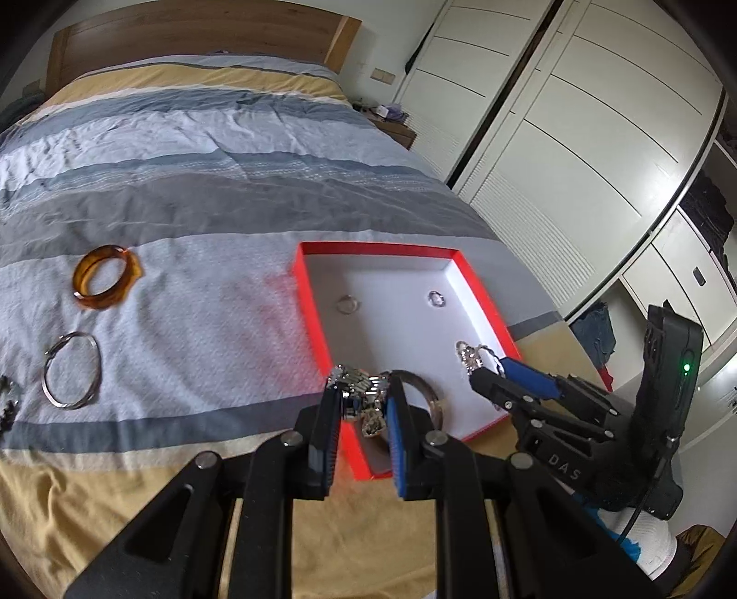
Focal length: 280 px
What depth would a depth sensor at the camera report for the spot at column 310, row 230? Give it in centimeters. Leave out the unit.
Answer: 31.9
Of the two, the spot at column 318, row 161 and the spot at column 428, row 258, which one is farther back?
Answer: spot at column 318, row 161
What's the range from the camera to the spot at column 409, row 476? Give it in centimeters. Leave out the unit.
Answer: 6.4
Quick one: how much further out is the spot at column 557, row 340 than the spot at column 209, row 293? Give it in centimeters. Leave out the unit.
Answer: 17.3
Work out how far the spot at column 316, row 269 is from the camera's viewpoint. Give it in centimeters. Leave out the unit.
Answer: 27.6
